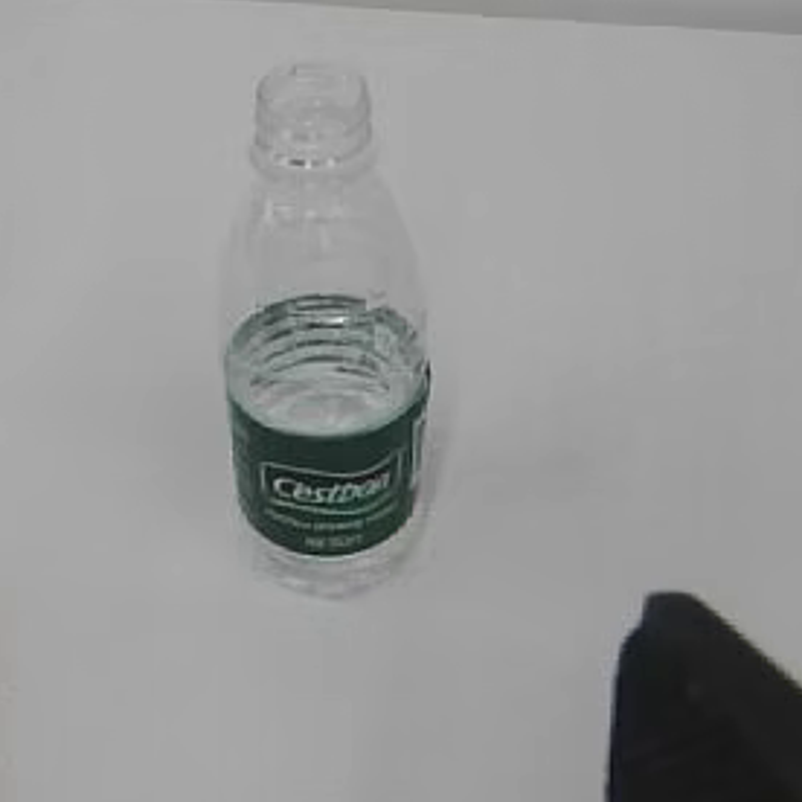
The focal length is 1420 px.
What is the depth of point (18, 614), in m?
0.455
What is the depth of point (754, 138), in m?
0.612
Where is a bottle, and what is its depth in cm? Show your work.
Pixel: (326, 300)
Opposite edges: (225, 334), (426, 323)
Span in pixels = sqrt((426 - 225)^2 + (334 - 323)^2) = 201 px
Physical span ≈ 5.7 cm
Depth = focal length * physical span / span in pixels = 1420 * 5.7 / 201 = 40.3 cm
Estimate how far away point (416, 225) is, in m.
0.581
